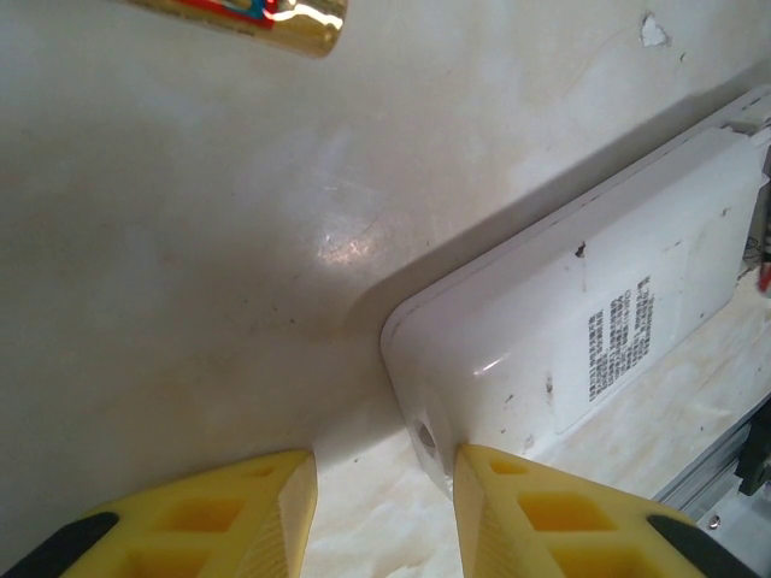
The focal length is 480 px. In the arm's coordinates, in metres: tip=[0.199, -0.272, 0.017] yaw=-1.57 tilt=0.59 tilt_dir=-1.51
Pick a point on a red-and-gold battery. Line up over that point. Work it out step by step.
Red-and-gold battery: pixel (306, 27)
Spot straight below the gripper: (366, 448)
Offset right in the picture: about -0.013 m
Offset up in the picture: about 0.075 m
Picture right, in the arm's axes = (cos(yaw), sin(yaw)) = (cos(-1.57), sin(-1.57)) = (0.001, -1.000)
Picture up, in the arm's axes = (-sin(yaw), cos(yaw)) = (1.000, 0.001)
Move = offset right * picture right + offset up * picture up = -0.013 * (0.001, -1.000) + 0.075 * (1.000, 0.001) = (0.075, 0.013) m
Goal = tip + move = (0.199, -0.272) + (0.075, 0.013) = (0.274, -0.259) m
Length of the move = sqrt(0.075^2 + 0.013^2) = 0.076 m
Lined up to begin with (within 0.02 m)? 0.076 >= 0.02, so no
